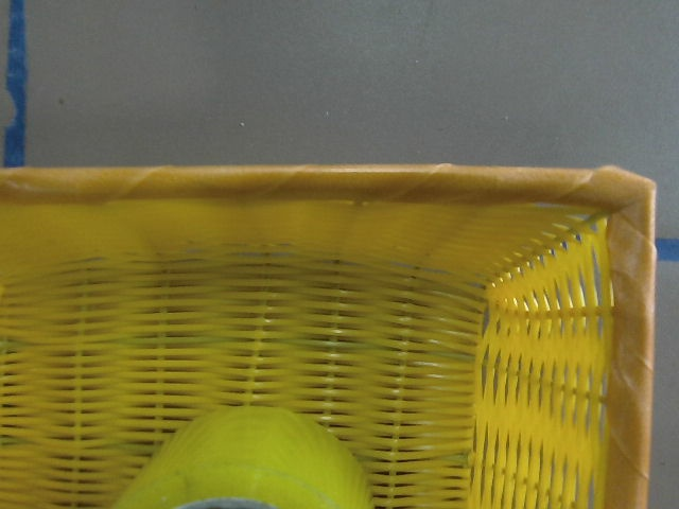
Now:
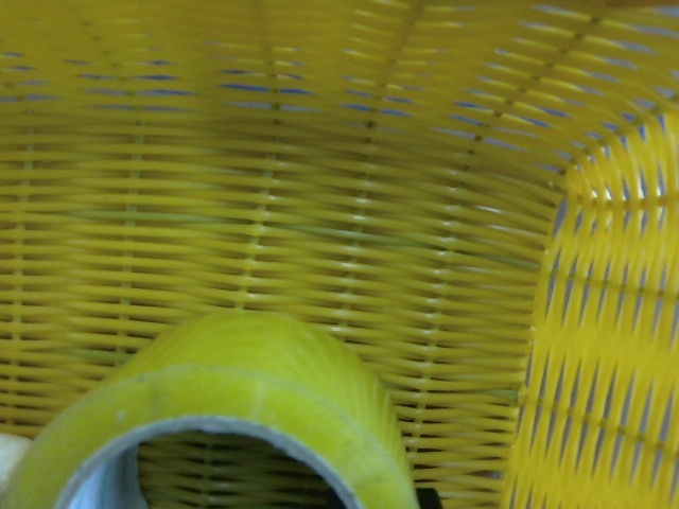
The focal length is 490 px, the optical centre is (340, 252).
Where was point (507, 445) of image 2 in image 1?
[463, 499]
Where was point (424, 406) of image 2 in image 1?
[395, 473]
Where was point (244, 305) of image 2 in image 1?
[250, 403]
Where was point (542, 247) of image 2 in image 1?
[475, 343]
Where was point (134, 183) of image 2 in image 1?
[163, 316]
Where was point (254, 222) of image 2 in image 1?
[254, 339]
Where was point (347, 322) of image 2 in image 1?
[330, 411]
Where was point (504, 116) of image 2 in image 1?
[432, 255]
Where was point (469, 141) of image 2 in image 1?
[411, 270]
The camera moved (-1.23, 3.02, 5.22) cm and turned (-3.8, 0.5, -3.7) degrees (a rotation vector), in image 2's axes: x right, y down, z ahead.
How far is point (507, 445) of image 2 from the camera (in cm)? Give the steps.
Match in image 1: (463, 499)
Lens distortion: small
Without the rotation = (463, 499) rotated by (3.8, -0.5, 3.7) degrees = (440, 466)
Parallax in x = 440 - 507 = -67 px
Pixels from centre = 440 - 340 = 100 px
Depth = (focal length * move right - pixels from centre * move ahead) / parallax = (490 * (-1.23) - 100 * 5.22) / (-67) = (-602.7 - 522) / (-67) = -1124.7 / (-67) = 16.8 cm
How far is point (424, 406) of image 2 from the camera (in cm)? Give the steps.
Match in image 1: (395, 473)
Lens distortion: small
Without the rotation = (395, 473) rotated by (3.8, -0.5, 3.7) degrees = (376, 438)
Parallax in x = 376 - 424 = -48 px
Pixels from centre = 376 - 340 = 36 px
Depth = (focal length * move right - pixels from centre * move ahead) / parallax = (490 * (-1.23) - 36 * 5.22) / (-48) = (-602.7 - 187.92) / (-48) = -790.62 / (-48) = 16.5 cm
